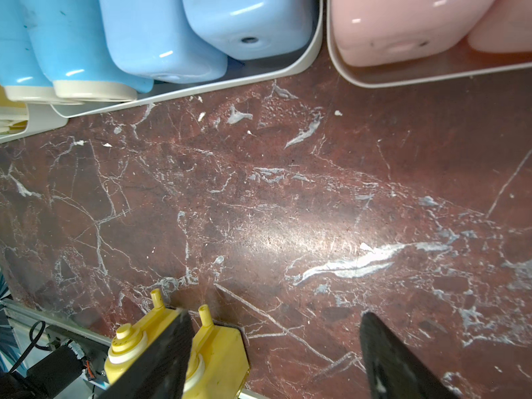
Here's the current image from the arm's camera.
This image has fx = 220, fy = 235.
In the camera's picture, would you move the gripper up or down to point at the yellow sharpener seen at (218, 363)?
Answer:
down
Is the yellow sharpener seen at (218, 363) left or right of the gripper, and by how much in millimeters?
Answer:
left: 57 millimetres
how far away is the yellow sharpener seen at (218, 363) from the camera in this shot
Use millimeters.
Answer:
224 millimetres
